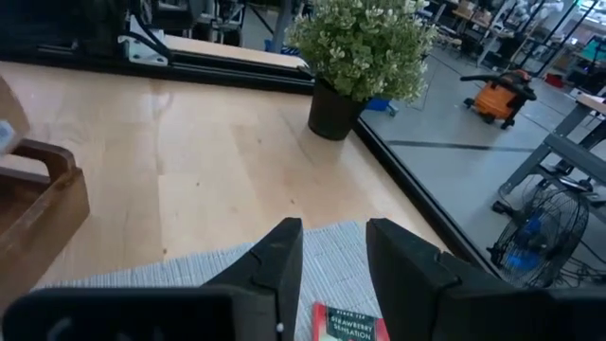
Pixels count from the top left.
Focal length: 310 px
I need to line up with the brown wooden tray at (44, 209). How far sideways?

Left 17.6 centimetres

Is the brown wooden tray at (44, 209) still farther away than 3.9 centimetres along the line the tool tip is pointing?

Yes

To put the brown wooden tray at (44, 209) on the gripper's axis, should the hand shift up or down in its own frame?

Down

